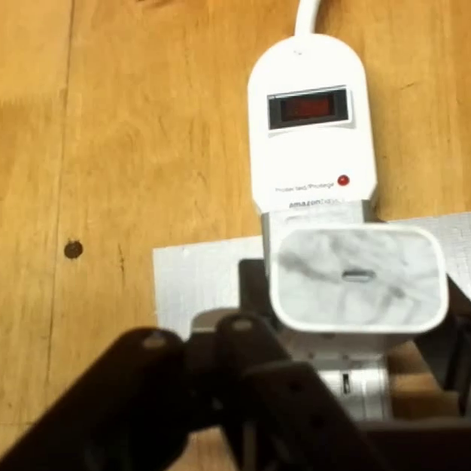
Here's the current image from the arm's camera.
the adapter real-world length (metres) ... 0.045
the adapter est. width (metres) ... 0.028
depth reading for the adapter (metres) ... 0.140
